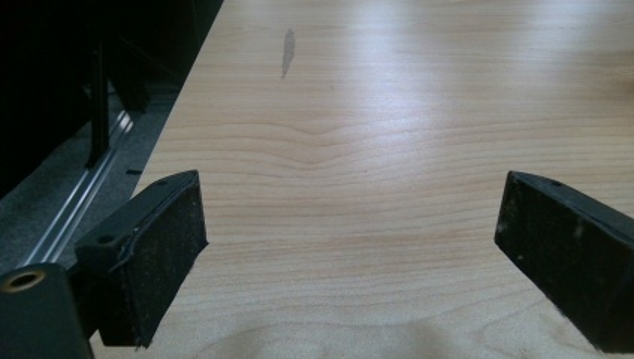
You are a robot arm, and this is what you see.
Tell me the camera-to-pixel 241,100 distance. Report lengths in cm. 22.8 cm
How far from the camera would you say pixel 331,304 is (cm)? 13.1 cm
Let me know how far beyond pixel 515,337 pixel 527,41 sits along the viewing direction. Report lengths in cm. 16.5 cm
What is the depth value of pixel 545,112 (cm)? 21.5 cm
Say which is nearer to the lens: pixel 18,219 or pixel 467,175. pixel 467,175
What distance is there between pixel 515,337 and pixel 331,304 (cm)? 7.0 cm
